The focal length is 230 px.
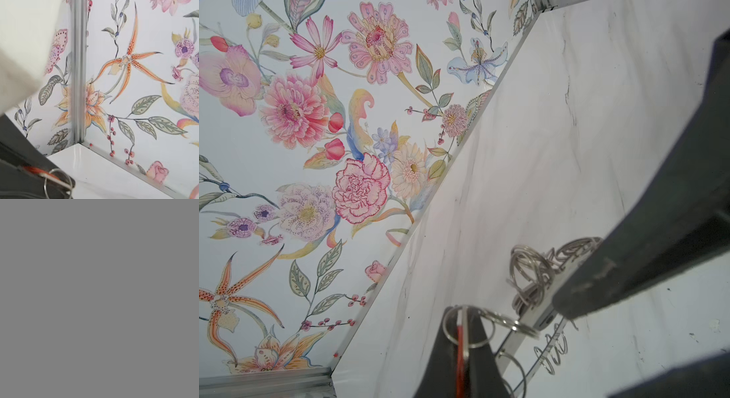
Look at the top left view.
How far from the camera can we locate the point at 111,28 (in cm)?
68.9

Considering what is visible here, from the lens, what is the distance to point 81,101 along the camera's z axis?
806 millimetres

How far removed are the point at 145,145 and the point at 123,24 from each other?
0.311 metres

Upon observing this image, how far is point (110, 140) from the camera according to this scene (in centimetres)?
77.6

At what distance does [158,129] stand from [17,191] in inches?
23.19

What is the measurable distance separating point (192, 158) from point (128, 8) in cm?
36.9

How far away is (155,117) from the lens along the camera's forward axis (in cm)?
66.3

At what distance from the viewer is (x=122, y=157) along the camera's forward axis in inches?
29.82

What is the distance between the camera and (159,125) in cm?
66.1

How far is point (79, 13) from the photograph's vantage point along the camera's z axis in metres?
0.719

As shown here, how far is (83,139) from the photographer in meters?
0.850

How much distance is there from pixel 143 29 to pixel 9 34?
0.630m

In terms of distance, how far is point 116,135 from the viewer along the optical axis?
2.486ft

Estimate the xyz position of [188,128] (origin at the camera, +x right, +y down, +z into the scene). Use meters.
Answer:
(0.187, 0.064, 0.619)

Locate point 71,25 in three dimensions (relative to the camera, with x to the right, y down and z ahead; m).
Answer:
(-0.092, -0.212, 0.731)

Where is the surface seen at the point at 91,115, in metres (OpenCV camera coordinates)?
(-0.032, 0.051, 0.808)
